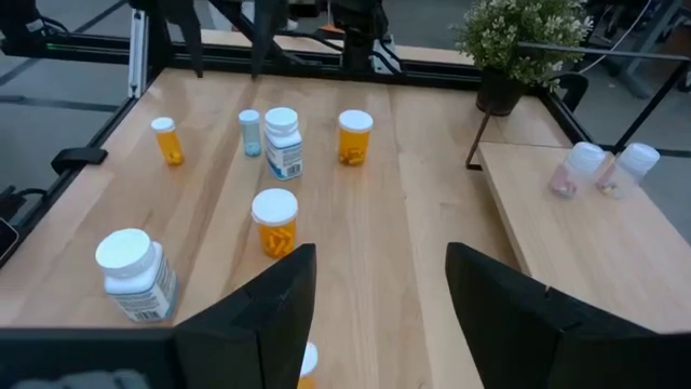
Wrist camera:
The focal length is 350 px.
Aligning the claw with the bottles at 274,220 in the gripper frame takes 0.08 m left and 0.08 m down.
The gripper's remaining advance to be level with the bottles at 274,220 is 0.20 m.
